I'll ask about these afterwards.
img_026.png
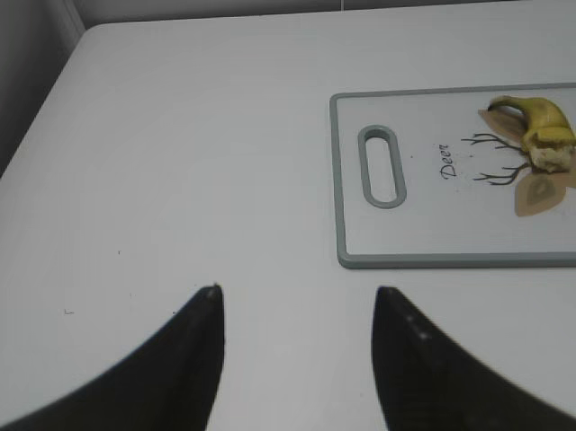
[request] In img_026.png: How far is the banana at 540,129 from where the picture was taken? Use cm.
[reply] 42.5 centimeters
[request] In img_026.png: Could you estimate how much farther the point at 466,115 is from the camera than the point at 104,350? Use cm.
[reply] 12.7 centimeters
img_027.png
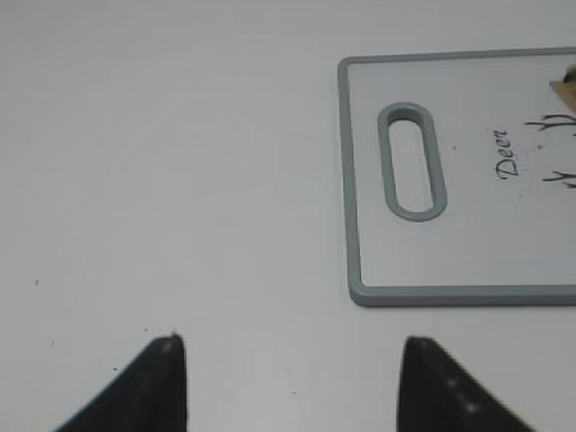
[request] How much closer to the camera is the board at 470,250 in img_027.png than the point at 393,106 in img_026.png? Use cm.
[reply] 10.3 centimeters
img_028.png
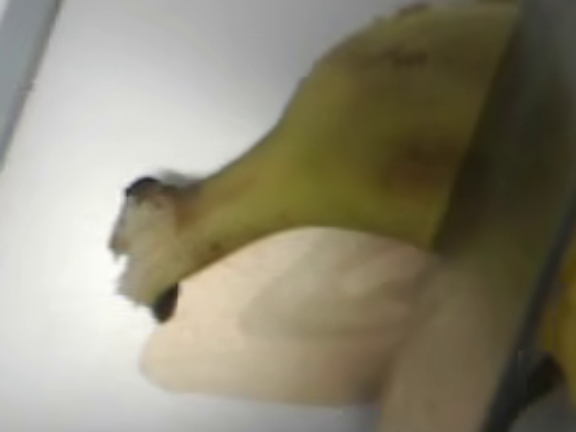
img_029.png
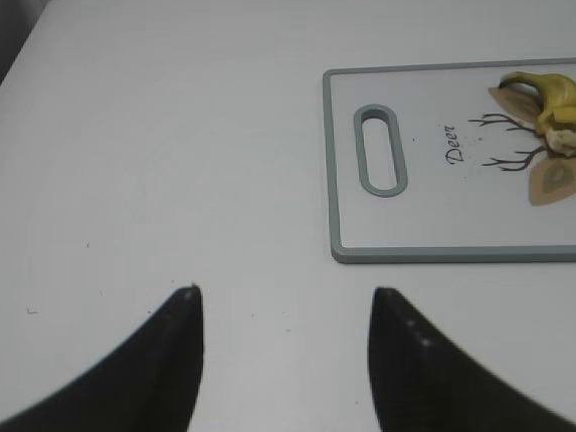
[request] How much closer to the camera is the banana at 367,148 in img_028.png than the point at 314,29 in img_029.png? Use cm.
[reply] 42.5 centimeters
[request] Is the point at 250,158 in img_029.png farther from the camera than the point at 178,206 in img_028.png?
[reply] Yes
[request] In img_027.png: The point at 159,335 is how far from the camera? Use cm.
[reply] 37.5 centimeters
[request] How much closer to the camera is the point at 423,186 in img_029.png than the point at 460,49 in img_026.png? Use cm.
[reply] 13.7 centimeters
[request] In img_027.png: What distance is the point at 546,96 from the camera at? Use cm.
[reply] 47.3 centimeters
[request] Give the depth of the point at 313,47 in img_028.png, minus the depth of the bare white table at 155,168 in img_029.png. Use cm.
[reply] -28.8 centimeters
